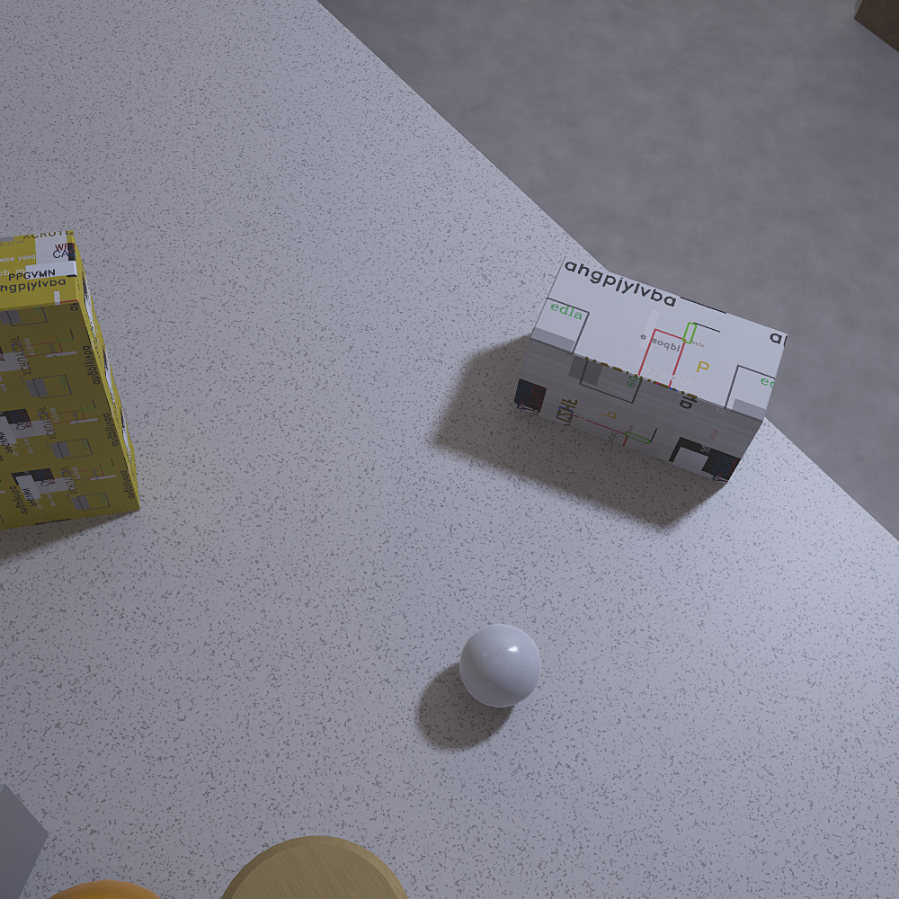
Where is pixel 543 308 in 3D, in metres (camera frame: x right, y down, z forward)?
(0.050, -0.075, 0.630)

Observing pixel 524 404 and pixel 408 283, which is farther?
pixel 408 283

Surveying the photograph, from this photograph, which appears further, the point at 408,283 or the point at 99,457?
the point at 408,283

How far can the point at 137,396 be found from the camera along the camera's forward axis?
658 millimetres

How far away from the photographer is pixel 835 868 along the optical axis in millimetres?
558

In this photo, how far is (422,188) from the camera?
2.479 feet

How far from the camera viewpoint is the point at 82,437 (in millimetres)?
553

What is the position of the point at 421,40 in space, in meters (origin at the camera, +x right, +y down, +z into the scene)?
(-0.052, -0.751, 2.176)

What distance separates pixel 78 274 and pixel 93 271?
0.737 feet

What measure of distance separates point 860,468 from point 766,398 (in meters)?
1.25

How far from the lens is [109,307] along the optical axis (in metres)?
0.69

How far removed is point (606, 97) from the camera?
7.024 feet

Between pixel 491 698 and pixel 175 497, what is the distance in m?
0.20

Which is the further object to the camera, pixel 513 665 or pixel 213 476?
pixel 213 476

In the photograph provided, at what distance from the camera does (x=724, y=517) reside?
0.65 metres

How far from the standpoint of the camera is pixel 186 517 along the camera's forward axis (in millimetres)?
623

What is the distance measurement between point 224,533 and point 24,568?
0.10 meters

